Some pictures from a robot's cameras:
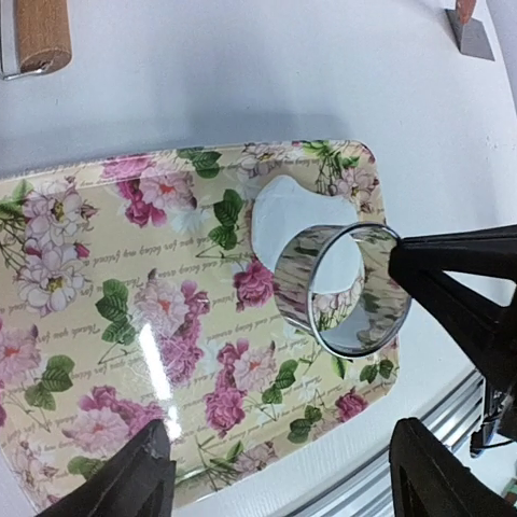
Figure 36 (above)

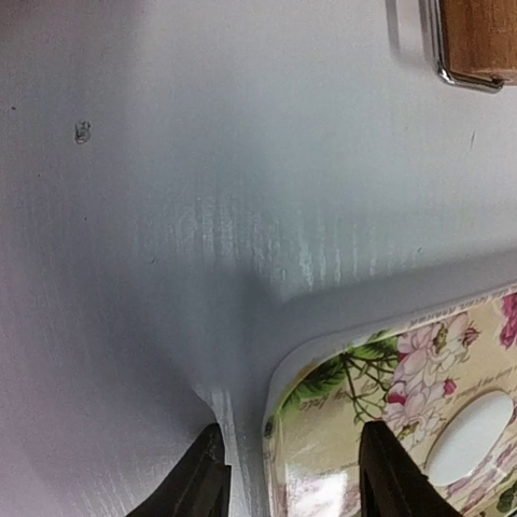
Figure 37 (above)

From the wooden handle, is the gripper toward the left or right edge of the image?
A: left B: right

A: left

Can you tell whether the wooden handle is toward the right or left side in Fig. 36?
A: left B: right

A: left

